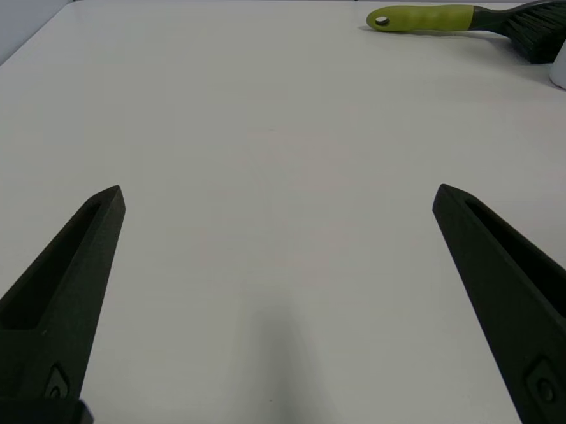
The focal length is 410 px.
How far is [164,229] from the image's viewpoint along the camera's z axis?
0.248m

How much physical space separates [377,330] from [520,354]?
0.402 feet

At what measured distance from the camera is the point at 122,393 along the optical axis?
0.174m

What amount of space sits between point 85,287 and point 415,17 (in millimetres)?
505

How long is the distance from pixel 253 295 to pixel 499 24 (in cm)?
44.8

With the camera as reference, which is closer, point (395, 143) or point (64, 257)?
point (64, 257)

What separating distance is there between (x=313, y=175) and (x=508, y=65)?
297 millimetres

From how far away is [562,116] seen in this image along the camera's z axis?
1.221ft

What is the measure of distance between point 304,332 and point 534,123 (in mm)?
289

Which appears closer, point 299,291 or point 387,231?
point 299,291

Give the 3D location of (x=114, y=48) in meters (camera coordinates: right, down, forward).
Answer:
(-0.193, -0.188, 0.458)

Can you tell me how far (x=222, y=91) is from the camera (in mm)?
385

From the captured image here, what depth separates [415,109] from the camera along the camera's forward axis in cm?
37.1

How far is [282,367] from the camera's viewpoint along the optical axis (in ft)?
0.617

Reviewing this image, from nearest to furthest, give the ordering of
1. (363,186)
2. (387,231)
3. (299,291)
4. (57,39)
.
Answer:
1. (299,291)
2. (387,231)
3. (363,186)
4. (57,39)

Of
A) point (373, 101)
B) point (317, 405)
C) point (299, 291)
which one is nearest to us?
point (317, 405)

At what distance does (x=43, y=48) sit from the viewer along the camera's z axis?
0.452 m

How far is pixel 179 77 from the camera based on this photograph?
15.97 inches

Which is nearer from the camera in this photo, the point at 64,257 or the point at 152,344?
the point at 64,257

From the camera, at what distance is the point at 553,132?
0.352 metres

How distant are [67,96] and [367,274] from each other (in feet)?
1.038

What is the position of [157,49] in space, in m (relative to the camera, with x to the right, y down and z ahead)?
(-0.142, -0.185, 0.458)

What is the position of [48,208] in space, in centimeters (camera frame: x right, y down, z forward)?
(-15.3, -0.2, 25.7)
